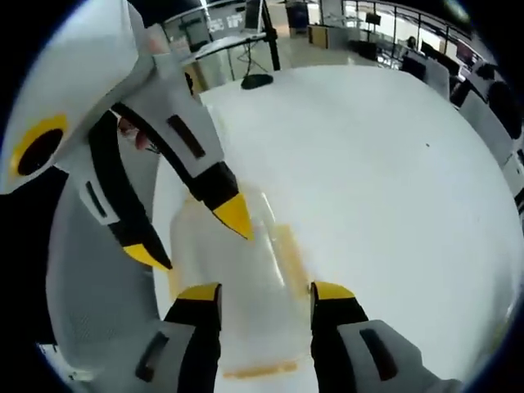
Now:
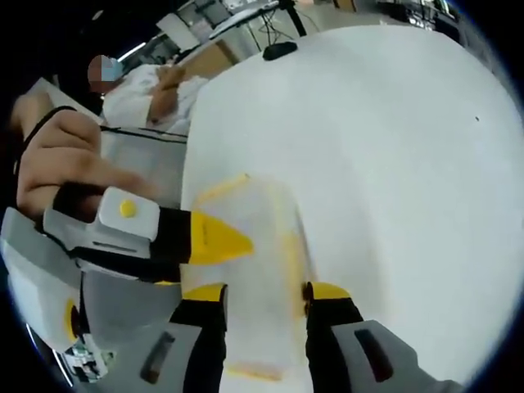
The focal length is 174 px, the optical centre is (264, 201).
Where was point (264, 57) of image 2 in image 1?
[242, 86]
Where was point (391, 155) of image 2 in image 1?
[353, 174]
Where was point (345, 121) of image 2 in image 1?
[313, 147]
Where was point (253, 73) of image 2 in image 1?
[232, 100]
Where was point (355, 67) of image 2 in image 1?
[324, 102]
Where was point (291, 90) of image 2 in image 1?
[266, 118]
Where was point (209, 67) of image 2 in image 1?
hidden
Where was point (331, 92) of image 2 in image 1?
[302, 122]
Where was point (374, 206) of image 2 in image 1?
[341, 213]
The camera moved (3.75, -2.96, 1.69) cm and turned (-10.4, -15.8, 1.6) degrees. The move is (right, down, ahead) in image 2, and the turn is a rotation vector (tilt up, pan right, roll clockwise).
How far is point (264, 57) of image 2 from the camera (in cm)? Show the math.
Same point in image 1: (242, 86)
Lens distortion: too large to triangulate
Estimated depth ≈ 35.5 cm
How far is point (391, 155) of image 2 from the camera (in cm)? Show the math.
Same point in image 1: (353, 174)
Lens distortion: too large to triangulate
Estimated depth ≈ 16.8 cm
